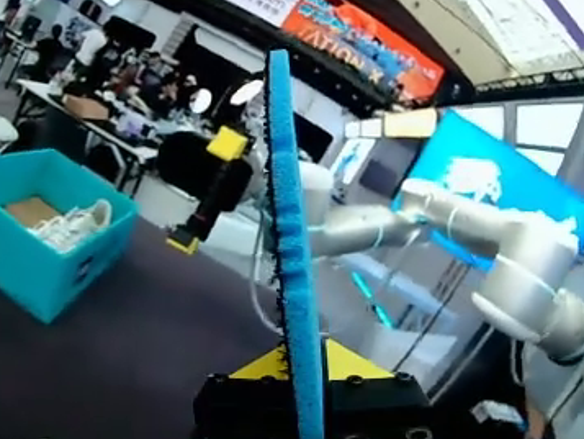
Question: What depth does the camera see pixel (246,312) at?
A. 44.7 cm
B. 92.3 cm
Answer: B

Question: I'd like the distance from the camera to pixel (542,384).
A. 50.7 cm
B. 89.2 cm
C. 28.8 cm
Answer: A

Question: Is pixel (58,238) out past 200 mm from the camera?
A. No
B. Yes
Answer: B

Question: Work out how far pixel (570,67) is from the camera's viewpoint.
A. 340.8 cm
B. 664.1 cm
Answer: A

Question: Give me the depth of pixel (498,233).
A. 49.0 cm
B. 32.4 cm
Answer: A

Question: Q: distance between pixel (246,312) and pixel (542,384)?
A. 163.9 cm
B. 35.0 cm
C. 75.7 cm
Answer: C

